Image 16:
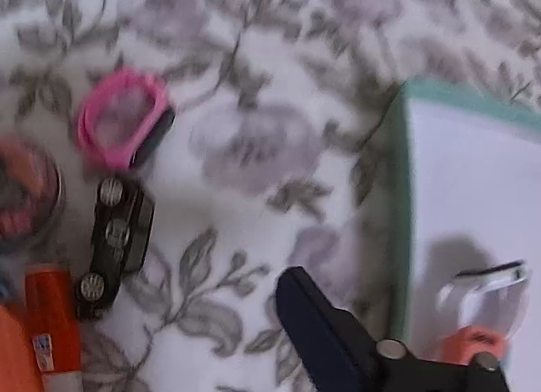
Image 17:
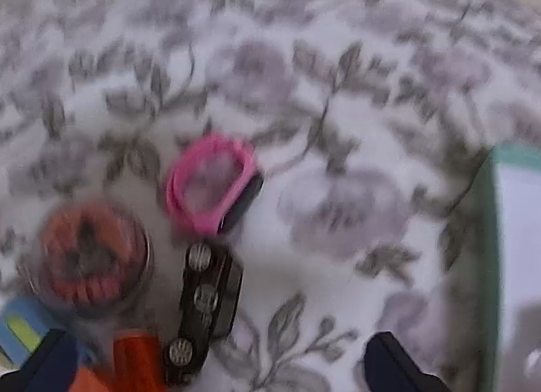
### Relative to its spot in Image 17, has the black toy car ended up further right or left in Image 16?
Left.

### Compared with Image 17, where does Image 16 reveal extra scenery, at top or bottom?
Bottom.

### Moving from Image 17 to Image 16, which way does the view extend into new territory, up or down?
Down.

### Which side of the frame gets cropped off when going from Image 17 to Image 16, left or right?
Left.

